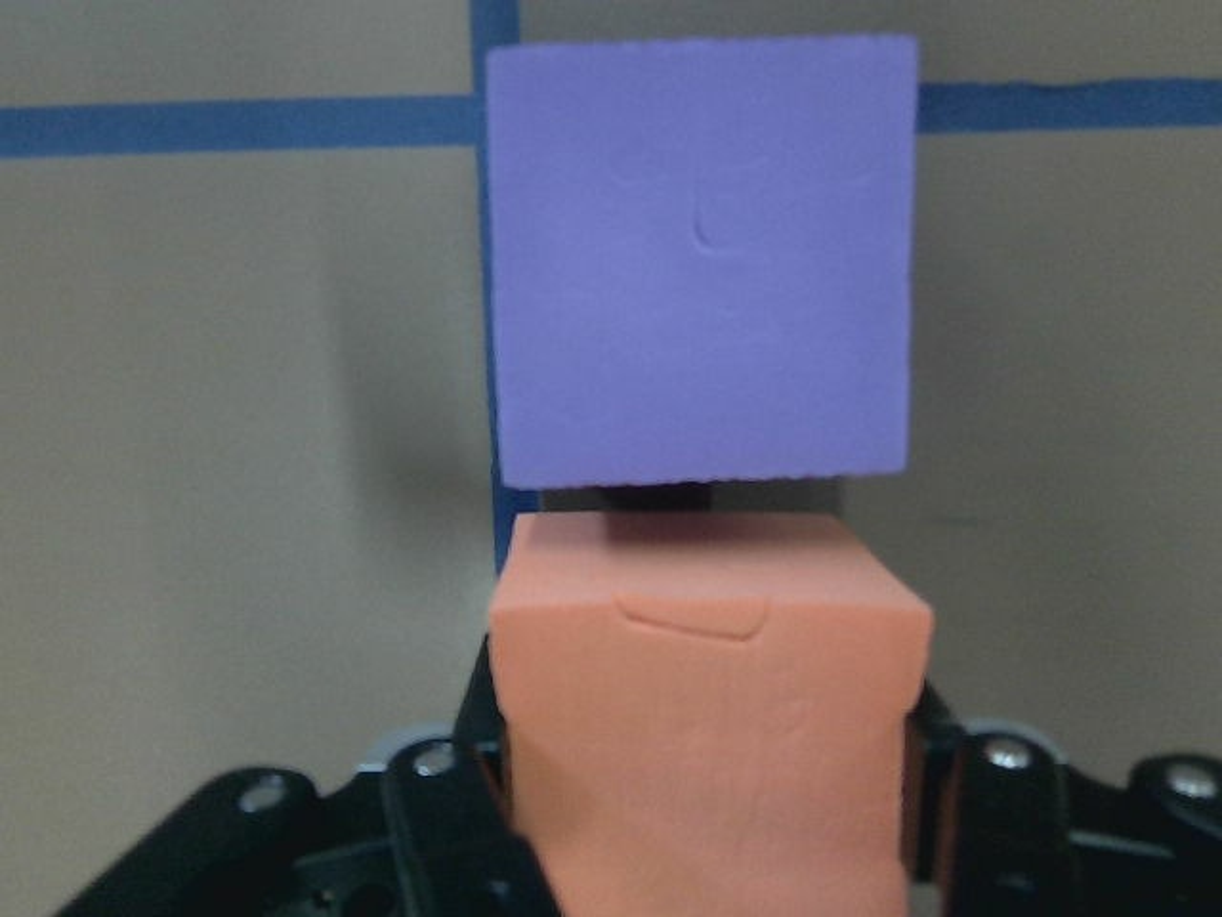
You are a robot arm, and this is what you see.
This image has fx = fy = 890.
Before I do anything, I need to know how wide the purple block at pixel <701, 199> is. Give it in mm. 57mm
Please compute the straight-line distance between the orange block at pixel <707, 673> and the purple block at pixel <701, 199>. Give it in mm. 64mm
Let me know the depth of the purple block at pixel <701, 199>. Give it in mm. 121mm
